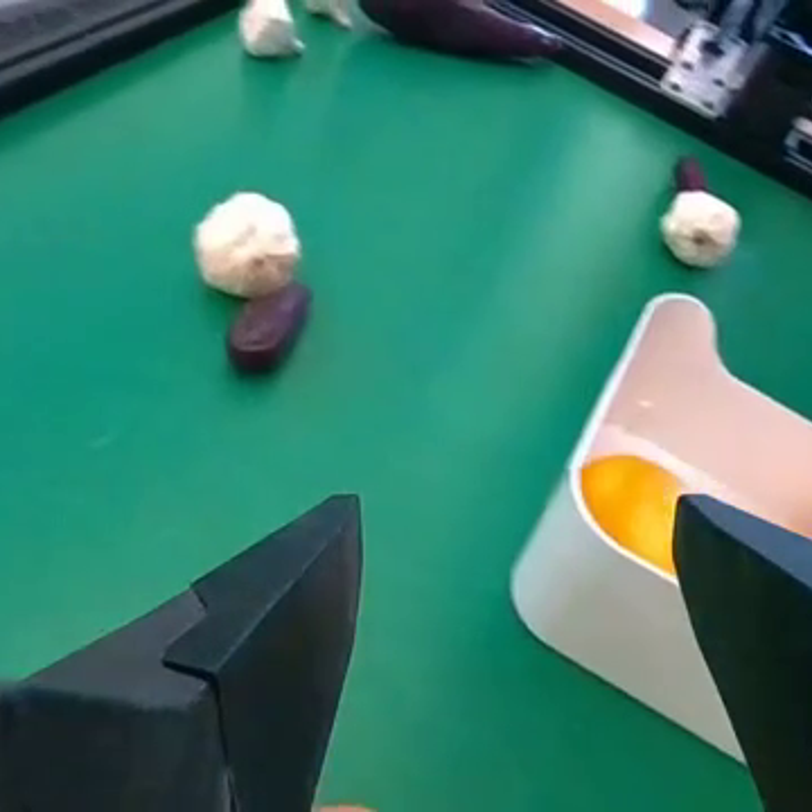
So how far away from us is the small dark purple vegetable seen at (269, 325) in this picture? (in cm)
Answer: Approx. 30.9 centimetres.
is the small dark purple vegetable seen at (269, 325) thinner than 4 centimetres across
Answer: Yep.
What distance is there between the small dark purple vegetable seen at (269, 325) and the purple eggplant seen at (488, 37)? (in cm)
Answer: Approx. 35.5 centimetres.
